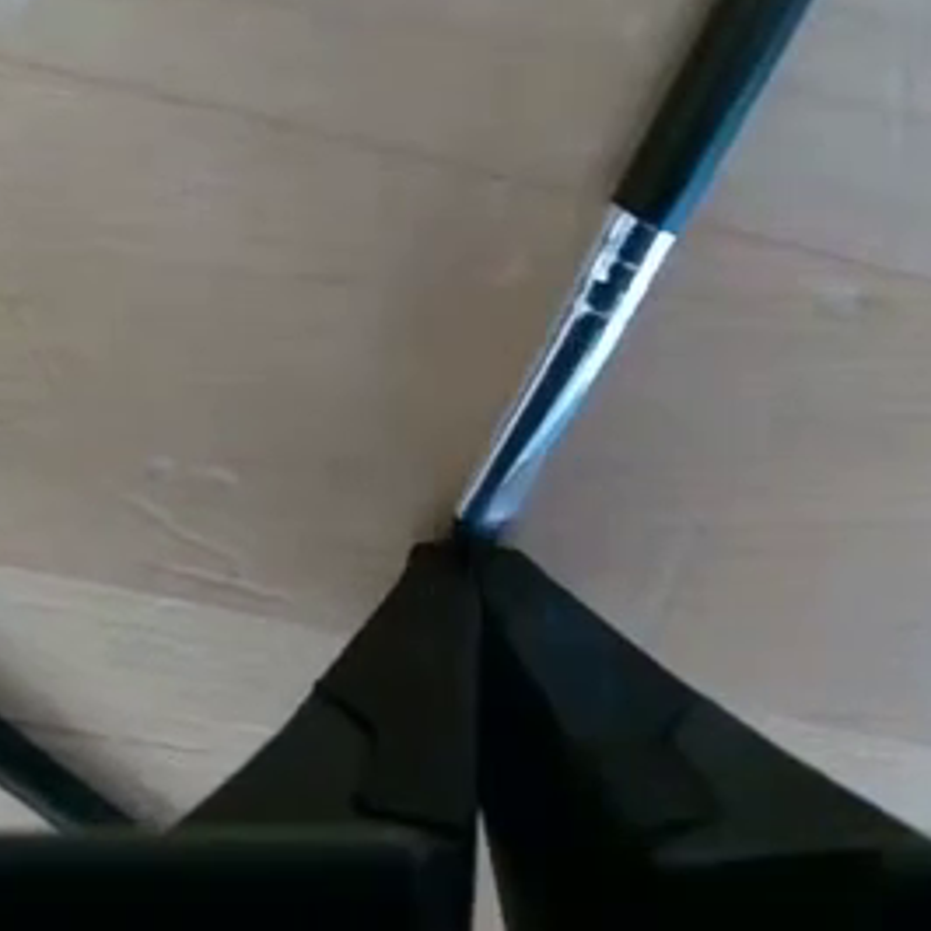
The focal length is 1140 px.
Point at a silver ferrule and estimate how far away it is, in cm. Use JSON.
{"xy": [631, 243], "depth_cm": 9.3}
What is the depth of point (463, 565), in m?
0.10
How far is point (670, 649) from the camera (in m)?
0.11
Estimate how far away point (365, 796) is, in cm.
6.1
